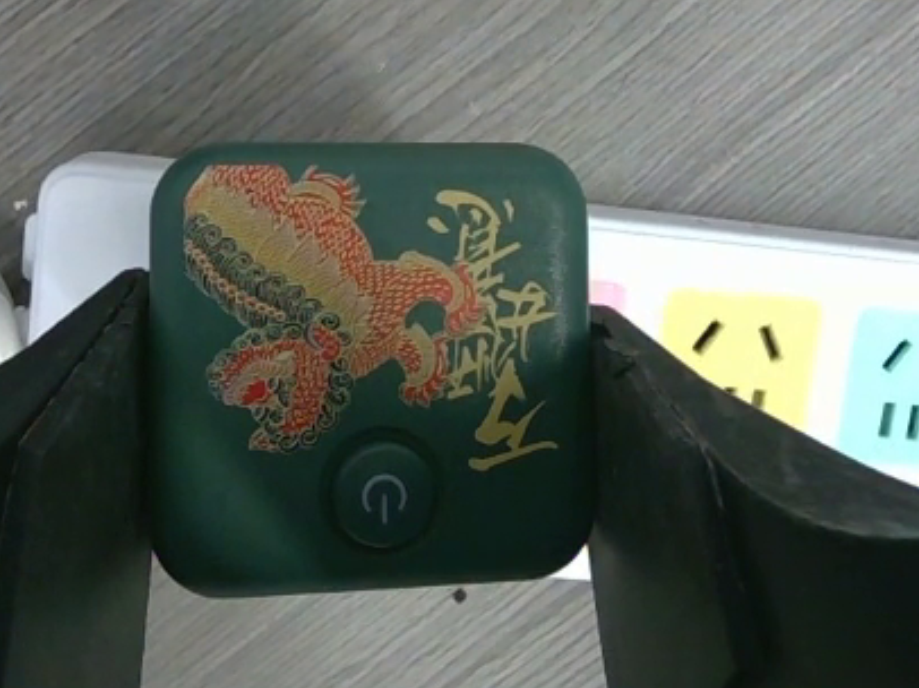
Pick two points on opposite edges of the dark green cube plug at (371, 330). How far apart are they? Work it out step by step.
Real size ≈ 5.4 cm
Endpoints: (371, 145), (371, 587)
Size in pixels = 587 - 145 = 442 px
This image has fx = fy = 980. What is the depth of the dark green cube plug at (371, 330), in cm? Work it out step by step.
Distance = focal length · real size / size in pixels = 980 · 5.4 / 442 = 12.0 cm
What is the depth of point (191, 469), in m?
0.12
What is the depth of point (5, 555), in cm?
7.0
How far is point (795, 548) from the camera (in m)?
0.06
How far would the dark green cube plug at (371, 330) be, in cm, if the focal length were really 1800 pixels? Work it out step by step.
Distance = focal length · real size / size in pixels = 1800 · 5.4 / 442 = 22.0 cm
